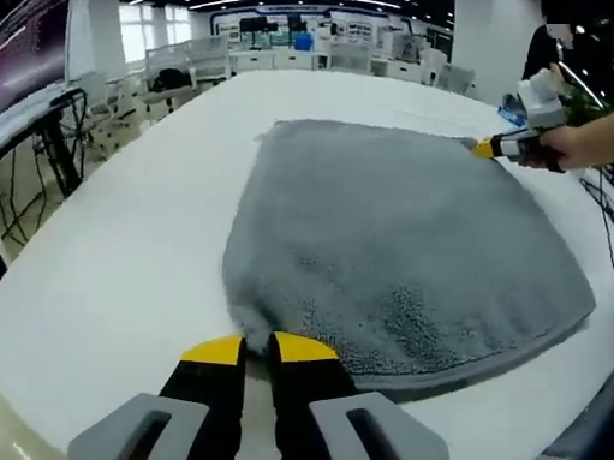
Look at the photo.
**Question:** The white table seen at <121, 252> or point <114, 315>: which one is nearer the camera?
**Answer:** point <114, 315>

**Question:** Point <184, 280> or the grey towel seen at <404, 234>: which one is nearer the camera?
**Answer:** point <184, 280>

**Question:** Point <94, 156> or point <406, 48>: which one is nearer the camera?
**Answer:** point <94, 156>

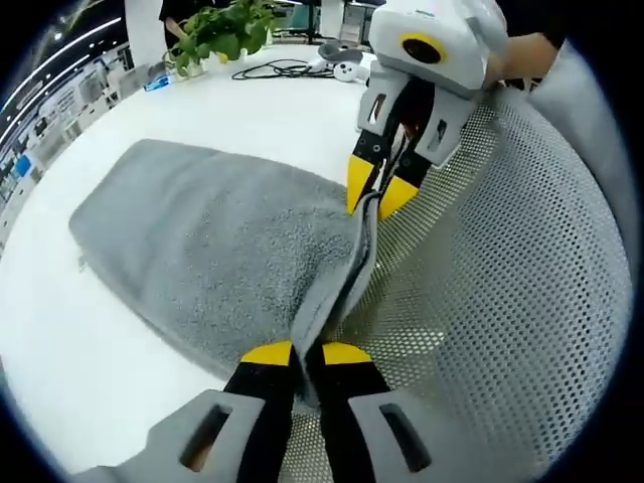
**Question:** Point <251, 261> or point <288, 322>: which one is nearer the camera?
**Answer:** point <288, 322>

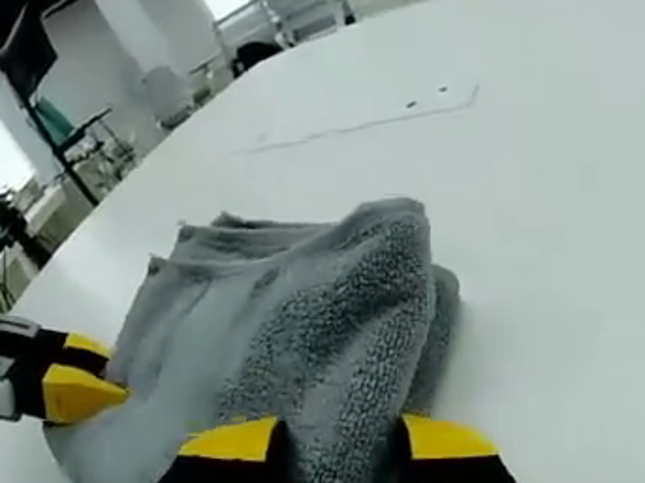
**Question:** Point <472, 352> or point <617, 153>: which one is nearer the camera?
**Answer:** point <472, 352>

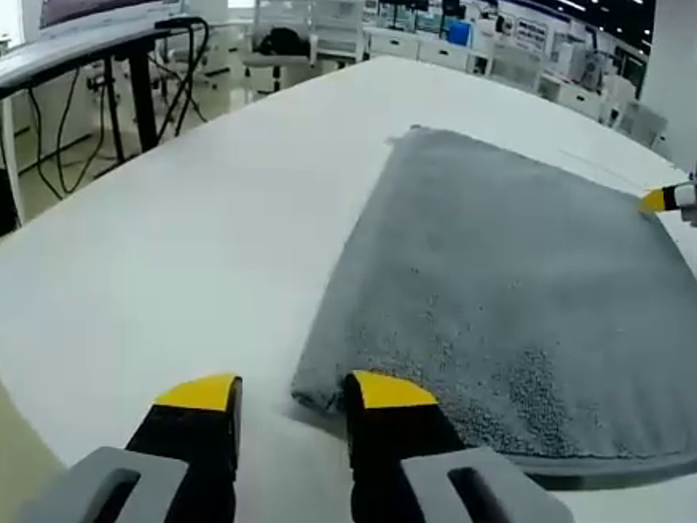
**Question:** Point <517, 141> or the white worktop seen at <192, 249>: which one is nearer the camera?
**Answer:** white worktop seen at <192, 249>

